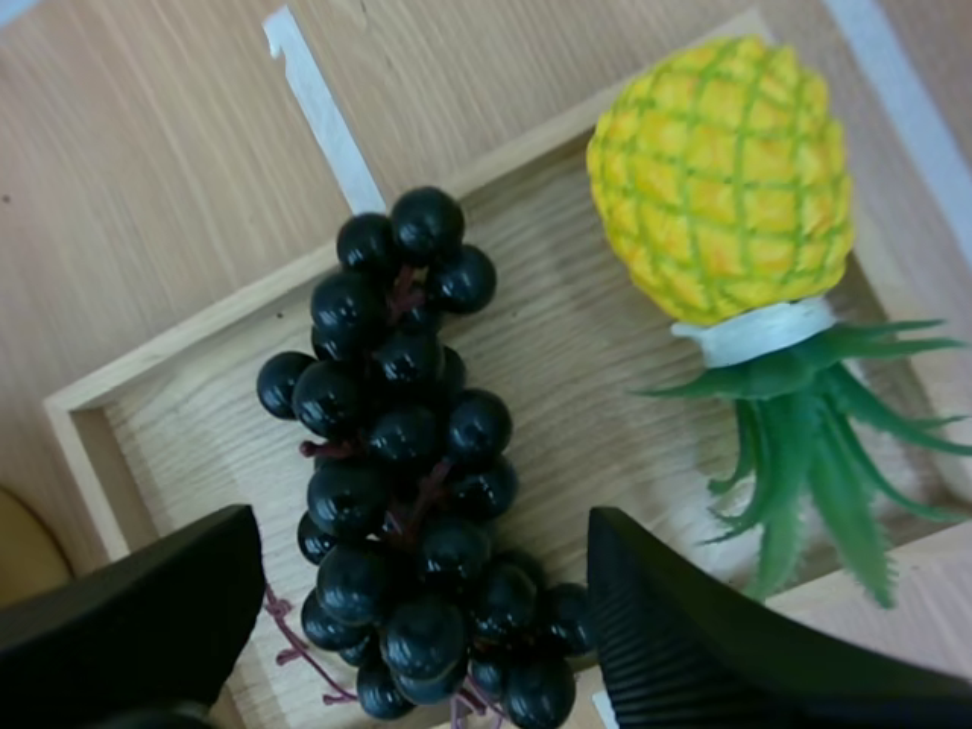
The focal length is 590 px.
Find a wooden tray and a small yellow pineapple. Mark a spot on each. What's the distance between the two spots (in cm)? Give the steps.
Wooden tray: pixel (167, 436), depth ~ 21.3 cm
Small yellow pineapple: pixel (720, 181), depth ~ 12.5 cm
Gap in the image plane ~ 17.9 cm
Depth gap = 21.3 - 12.5 = 8.8 cm
Straight-line distance = sqrt(gap in the image plane**2 + depth gap**2) = sqrt(17.9**2 + 8.8**2) = 19.9 cm
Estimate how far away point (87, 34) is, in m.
0.223
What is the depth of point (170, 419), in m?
0.213
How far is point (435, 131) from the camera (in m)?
0.202
